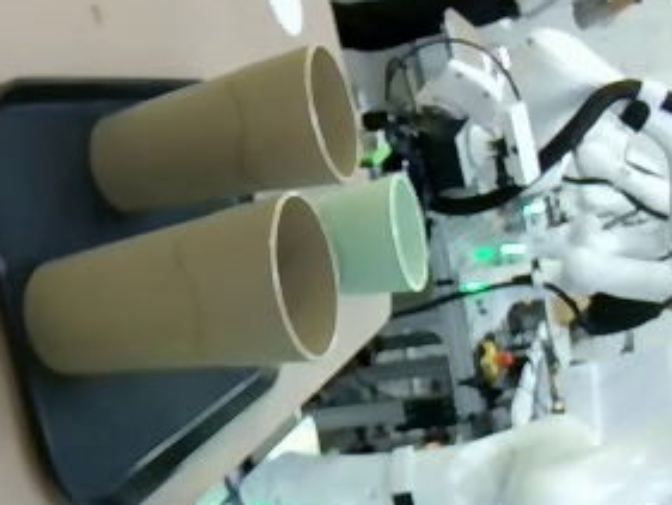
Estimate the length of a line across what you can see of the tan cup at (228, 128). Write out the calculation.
Actual size ≈ 16.9 cm
Edges: (91, 148), (353, 110)
Apparent size = √((353 − 91)² + (148 − 110)²) = 265 px
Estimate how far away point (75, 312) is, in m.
0.453
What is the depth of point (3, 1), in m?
0.485
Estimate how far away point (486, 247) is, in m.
2.626
